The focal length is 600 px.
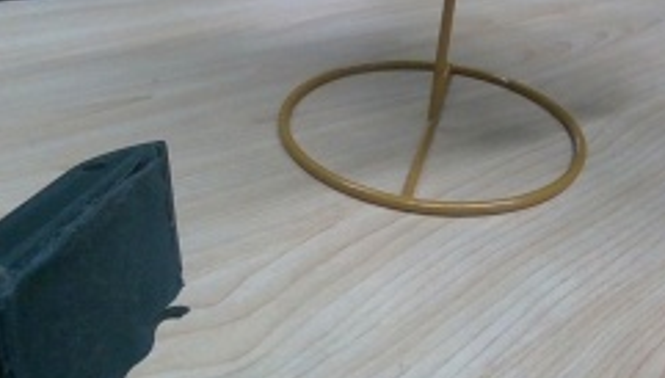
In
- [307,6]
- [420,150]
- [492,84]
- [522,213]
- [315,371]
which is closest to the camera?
[315,371]

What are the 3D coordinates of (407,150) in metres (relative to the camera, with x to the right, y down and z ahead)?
(0.038, -0.019, 0.295)

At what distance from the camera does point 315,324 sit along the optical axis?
203mm

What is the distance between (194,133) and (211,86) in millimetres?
53

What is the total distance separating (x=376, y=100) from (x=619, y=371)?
201mm

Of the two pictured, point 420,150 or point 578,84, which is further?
point 578,84

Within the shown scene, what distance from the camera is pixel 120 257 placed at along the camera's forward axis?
0.263ft

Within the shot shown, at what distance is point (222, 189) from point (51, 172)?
7.5 cm

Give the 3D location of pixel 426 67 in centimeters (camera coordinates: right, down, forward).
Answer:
(6.1, -7.8, 37.9)

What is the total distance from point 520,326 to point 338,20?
311 mm

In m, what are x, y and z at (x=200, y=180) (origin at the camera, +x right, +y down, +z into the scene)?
(-0.057, -0.004, 0.271)

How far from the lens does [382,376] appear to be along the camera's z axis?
186 millimetres

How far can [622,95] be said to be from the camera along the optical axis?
0.361 meters

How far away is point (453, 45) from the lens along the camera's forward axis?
41.8 cm

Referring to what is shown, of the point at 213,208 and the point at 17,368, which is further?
the point at 213,208

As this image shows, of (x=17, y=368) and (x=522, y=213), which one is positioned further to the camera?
(x=522, y=213)

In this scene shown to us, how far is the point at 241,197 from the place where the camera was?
0.858 feet

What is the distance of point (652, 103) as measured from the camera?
352mm

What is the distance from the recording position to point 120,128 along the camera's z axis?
0.308m

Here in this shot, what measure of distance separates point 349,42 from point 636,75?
0.200m

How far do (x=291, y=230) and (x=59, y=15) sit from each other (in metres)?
0.293

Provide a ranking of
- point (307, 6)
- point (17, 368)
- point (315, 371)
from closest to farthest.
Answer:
point (17, 368) → point (315, 371) → point (307, 6)

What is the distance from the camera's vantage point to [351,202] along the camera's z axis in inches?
10.20
